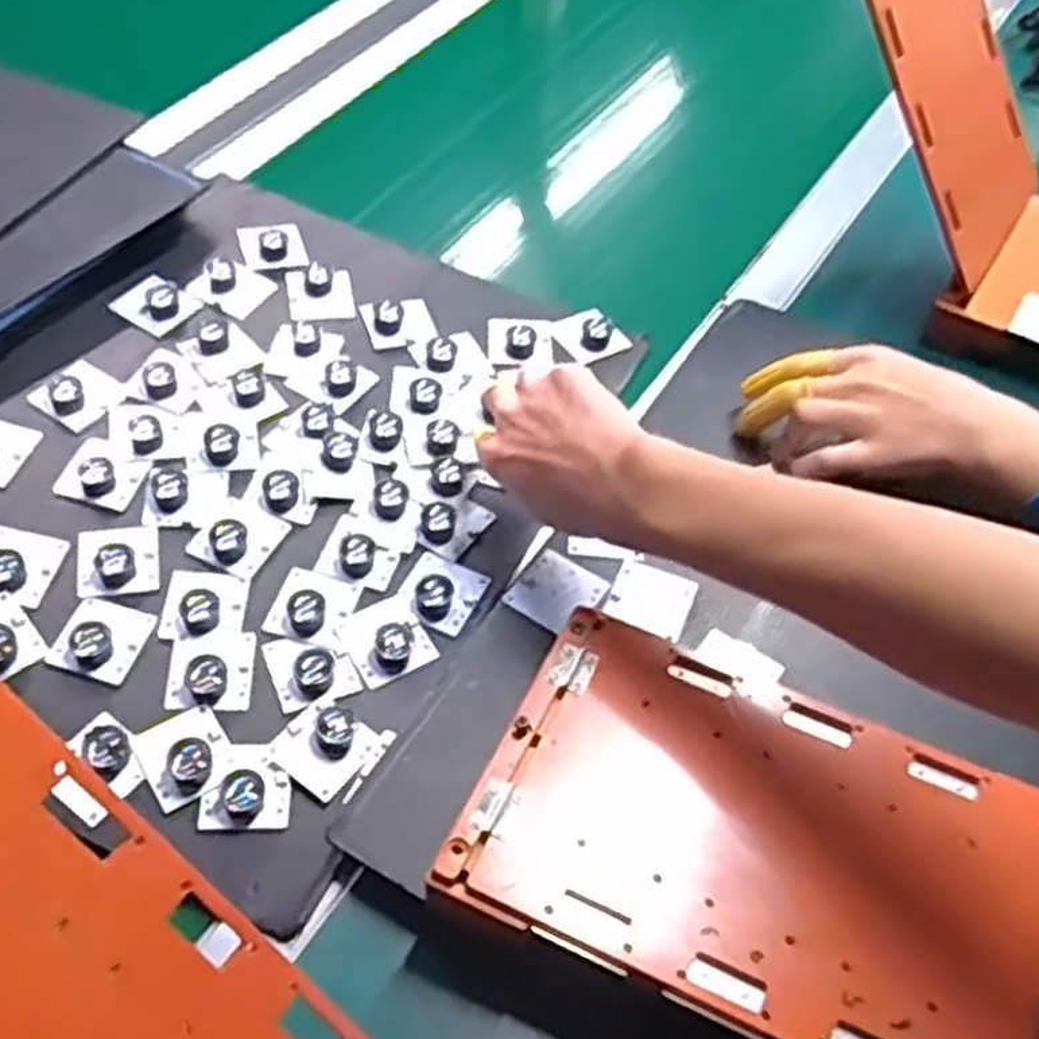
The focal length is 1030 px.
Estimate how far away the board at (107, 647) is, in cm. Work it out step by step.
Endpoints: (44, 660), (157, 618)
Actual span ≈ 6.7 cm
Span in the image = √((157 − 44)² + (660 − 618)²) = 121 px
Depth = focal length × actual span ÷ span in the image = 1030 × 6.7 ÷ 121 = 57.0 cm
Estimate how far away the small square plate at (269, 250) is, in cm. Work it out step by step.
Endpoints: (239, 247), (305, 247)
Actual span ≈ 4.9 cm
Span in the image = 305 − 239 = 66 px
Depth = focal length × actual span ÷ span in the image = 1030 × 4.9 ÷ 66 = 76.5 cm
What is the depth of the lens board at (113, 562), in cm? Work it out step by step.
Endpoints: (76, 562), (160, 562)
Actual span ≈ 4.9 cm
Span in the image = 160 − 76 = 84 px
Depth = focal length × actual span ÷ span in the image = 1030 × 4.9 ÷ 84 = 60.1 cm
